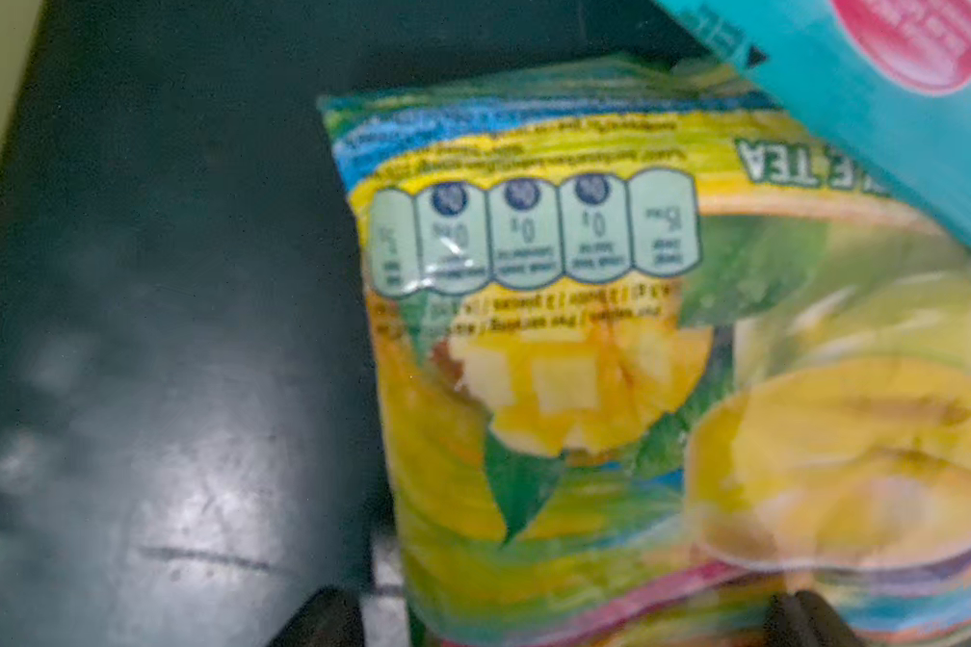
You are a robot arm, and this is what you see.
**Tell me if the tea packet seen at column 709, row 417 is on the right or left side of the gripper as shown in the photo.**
Right.

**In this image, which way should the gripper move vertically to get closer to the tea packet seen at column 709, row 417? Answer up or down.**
Up.

